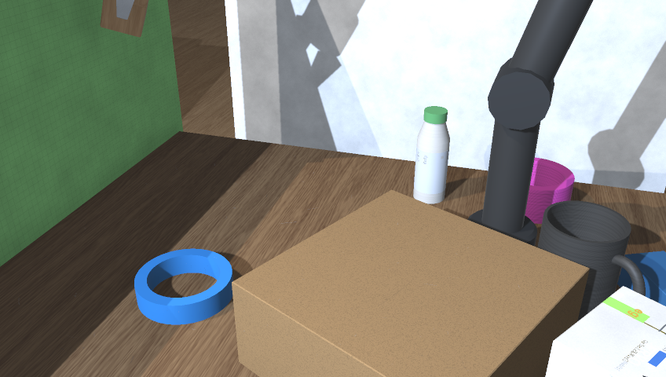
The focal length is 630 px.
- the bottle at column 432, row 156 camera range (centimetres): 81.8
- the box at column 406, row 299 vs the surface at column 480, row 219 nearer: box at column 406, row 299
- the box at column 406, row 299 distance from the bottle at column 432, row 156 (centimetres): 33.2
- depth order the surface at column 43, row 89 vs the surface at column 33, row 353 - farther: surface at column 43, row 89
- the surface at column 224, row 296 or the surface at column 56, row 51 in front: surface at column 224, row 296
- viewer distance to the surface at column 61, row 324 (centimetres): 63.3
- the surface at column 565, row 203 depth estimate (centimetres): 63.6
